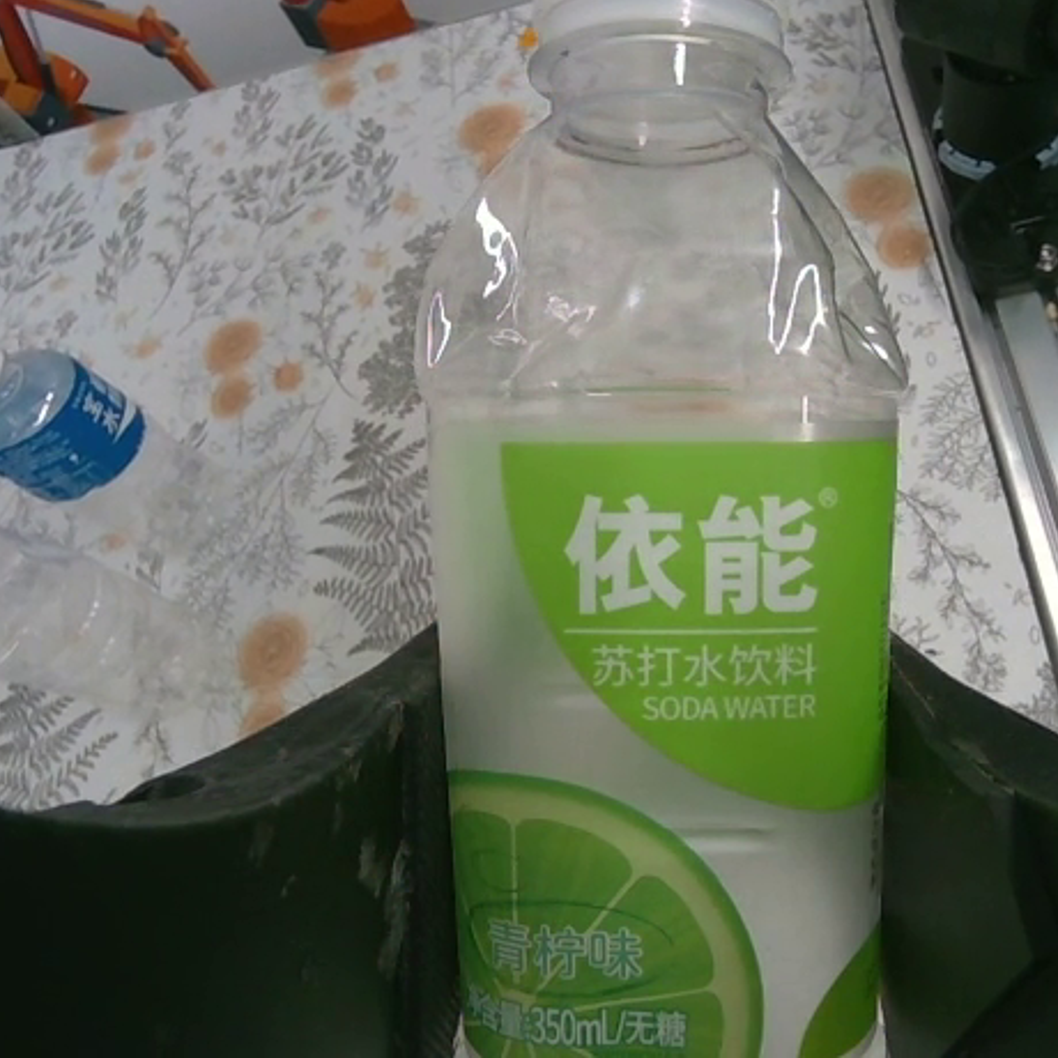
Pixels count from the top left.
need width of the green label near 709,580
roughly 3.7 centimeters
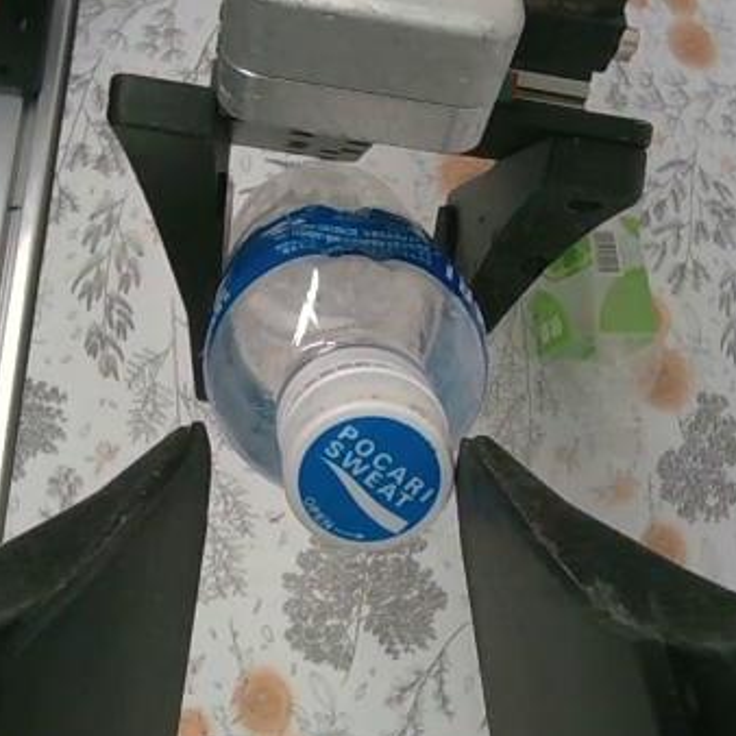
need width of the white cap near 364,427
roughly 2.8 centimeters
